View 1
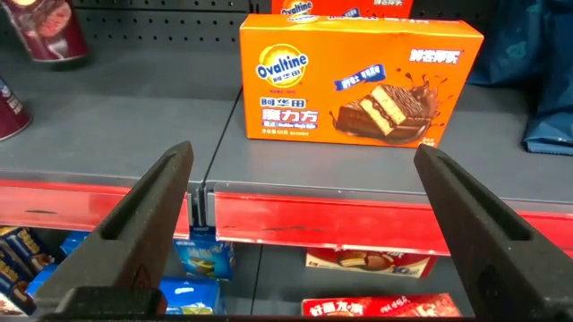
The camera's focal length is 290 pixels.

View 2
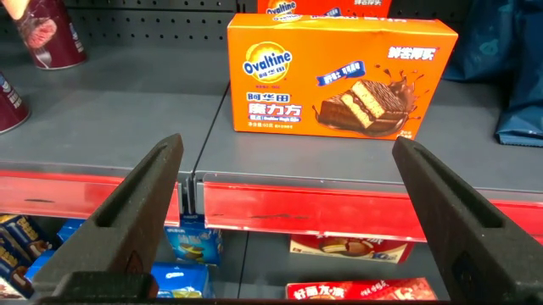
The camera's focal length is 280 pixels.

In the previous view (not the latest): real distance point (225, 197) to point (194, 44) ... 33.3 cm
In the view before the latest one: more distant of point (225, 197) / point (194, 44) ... point (194, 44)
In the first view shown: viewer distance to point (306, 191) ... 23.6 cm
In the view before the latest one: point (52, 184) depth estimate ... 24.3 cm
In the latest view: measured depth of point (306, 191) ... 23.5 cm
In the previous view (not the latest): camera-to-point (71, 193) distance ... 24.2 cm
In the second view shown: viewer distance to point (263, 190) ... 23.6 cm
